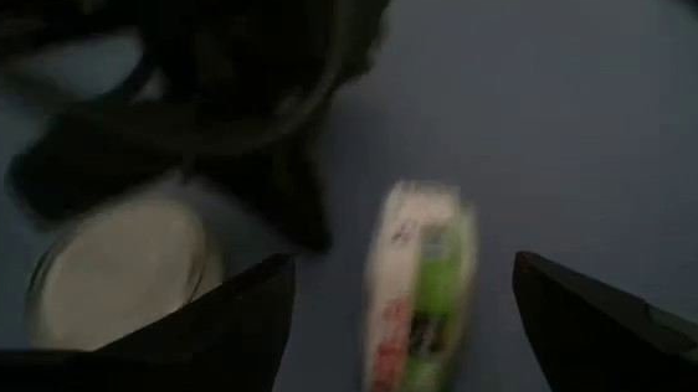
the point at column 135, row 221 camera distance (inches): 8.2
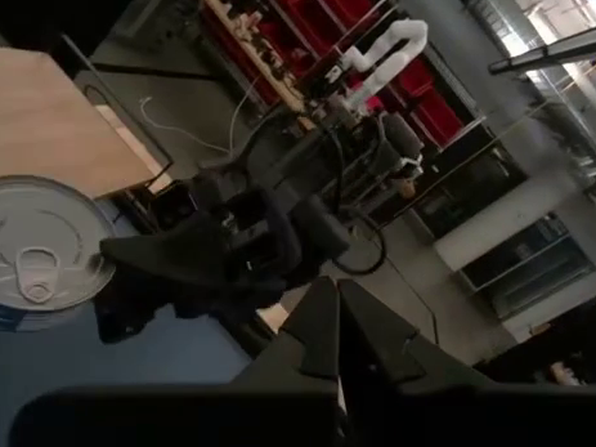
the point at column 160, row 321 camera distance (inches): 23.0
